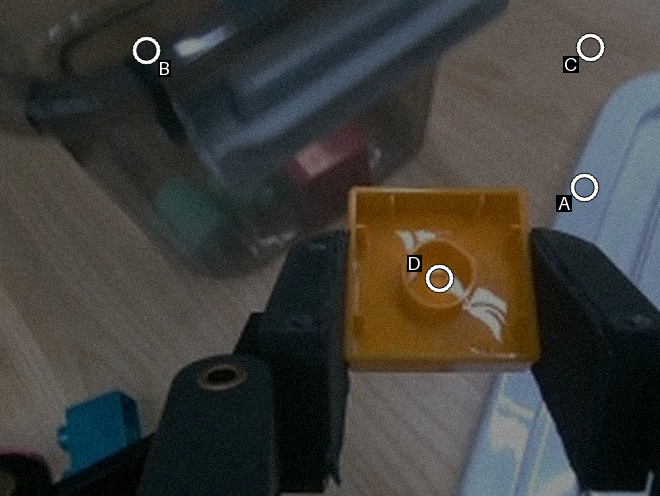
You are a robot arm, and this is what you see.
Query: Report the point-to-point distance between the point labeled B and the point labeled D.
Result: 8.1 cm
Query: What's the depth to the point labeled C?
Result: 28.5 cm
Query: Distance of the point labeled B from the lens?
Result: 13.1 cm
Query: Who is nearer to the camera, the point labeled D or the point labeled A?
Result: the point labeled D
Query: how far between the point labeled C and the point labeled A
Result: 9.4 cm
